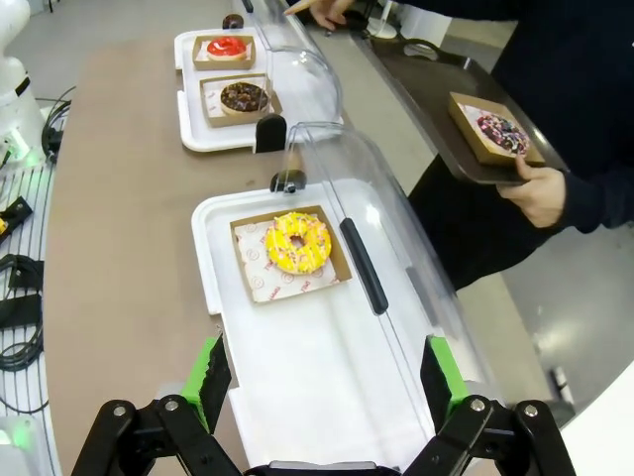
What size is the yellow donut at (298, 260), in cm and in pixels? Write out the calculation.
Real size: about 9.2 cm
Edges: (264, 242), (330, 242)
Size in pixels = 330 - 264 = 66 px
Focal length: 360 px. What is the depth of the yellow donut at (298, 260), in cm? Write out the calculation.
Depth = focal length * real size / size in pixels = 360 * 9.2 / 66 = 50.2 cm
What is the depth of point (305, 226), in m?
0.514
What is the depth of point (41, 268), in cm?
55.3
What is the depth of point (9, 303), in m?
0.502
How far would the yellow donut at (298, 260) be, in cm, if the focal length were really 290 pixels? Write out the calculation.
Depth = focal length * real size / size in pixels = 290 * 9.2 / 66 = 40.4 cm
